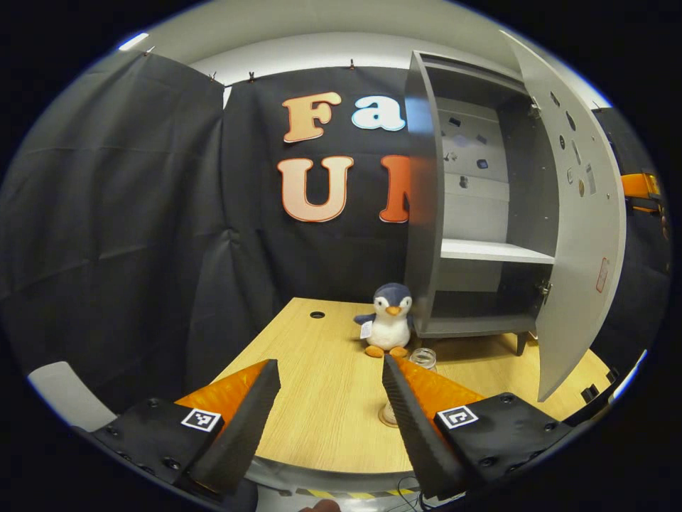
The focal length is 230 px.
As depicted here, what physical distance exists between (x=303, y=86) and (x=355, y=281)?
46.36 inches

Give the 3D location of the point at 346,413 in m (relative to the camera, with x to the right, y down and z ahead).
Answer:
(0.019, 0.378, 0.374)

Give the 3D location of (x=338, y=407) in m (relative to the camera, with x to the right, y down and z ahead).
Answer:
(0.002, 0.374, 0.394)

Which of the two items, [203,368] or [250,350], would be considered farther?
[203,368]

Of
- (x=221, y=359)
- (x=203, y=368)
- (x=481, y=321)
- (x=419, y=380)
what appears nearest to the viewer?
(x=419, y=380)

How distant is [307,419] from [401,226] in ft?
2.77

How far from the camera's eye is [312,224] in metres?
1.00

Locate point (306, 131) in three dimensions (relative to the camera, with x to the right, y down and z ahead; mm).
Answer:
(-151, -662, 912)

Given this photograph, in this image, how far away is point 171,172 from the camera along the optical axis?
63.3cm

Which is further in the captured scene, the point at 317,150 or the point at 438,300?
the point at 317,150

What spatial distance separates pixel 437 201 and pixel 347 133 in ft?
2.29

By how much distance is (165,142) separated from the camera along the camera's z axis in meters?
0.56

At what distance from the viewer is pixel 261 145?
963 millimetres

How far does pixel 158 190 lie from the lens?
0.59m

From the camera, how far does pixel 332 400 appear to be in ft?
1.36

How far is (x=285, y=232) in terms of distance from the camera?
3.389 ft

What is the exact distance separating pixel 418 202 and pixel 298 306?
0.68 metres

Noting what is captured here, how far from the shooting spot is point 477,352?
55.4cm

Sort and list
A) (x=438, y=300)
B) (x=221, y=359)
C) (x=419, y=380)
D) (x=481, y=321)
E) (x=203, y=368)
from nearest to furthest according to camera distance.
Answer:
(x=419, y=380) < (x=481, y=321) < (x=438, y=300) < (x=203, y=368) < (x=221, y=359)

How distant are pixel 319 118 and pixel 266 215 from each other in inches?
23.48

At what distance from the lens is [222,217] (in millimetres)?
957

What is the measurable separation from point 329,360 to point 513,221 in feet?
2.61

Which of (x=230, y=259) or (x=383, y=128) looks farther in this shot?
(x=230, y=259)
